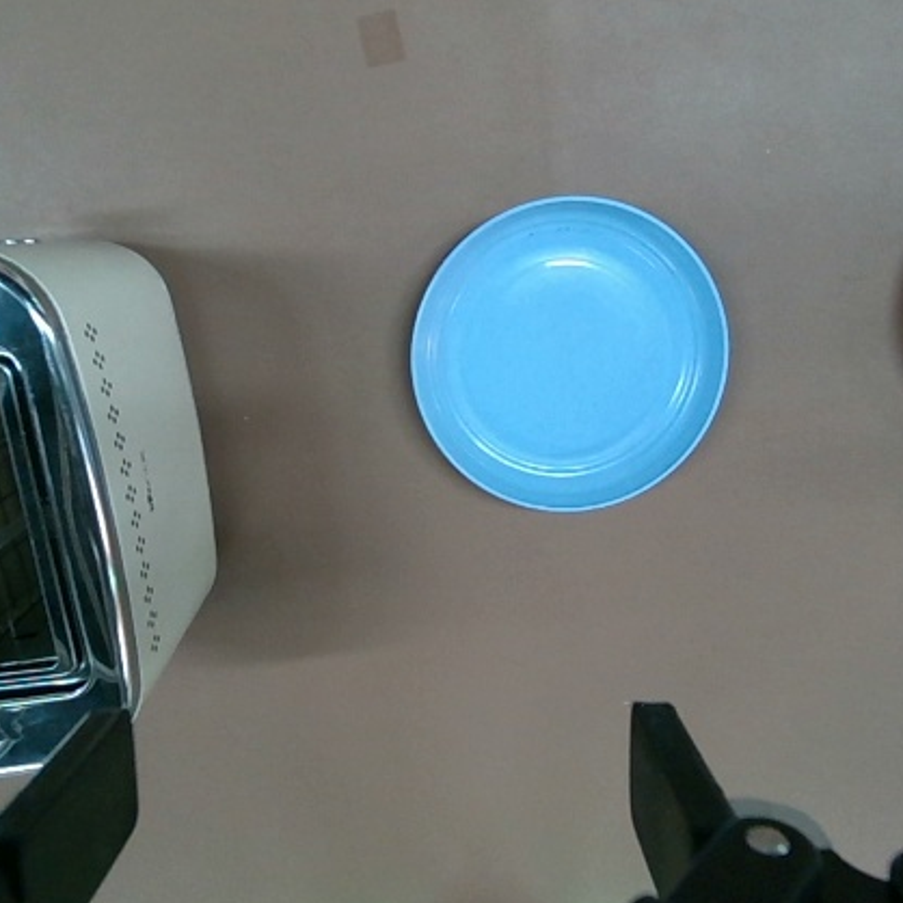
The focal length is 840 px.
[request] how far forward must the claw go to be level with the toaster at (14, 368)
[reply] about 19.6 centimetres
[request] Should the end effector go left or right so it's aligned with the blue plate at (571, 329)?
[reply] right
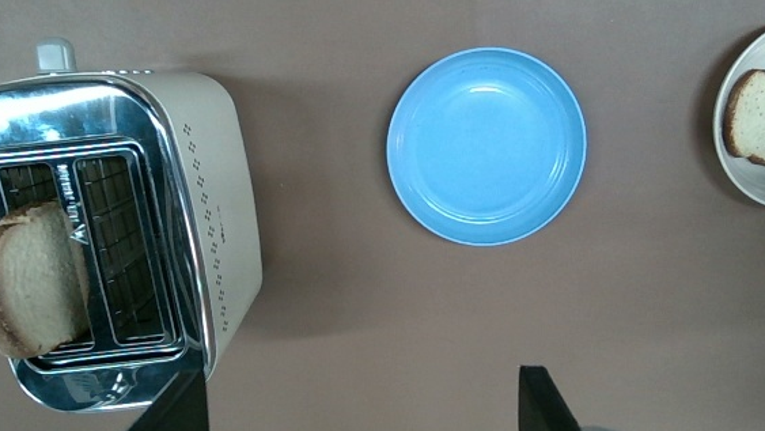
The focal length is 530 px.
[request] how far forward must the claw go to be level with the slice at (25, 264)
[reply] about 18.0 centimetres
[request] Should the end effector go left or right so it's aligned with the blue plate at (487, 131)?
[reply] right
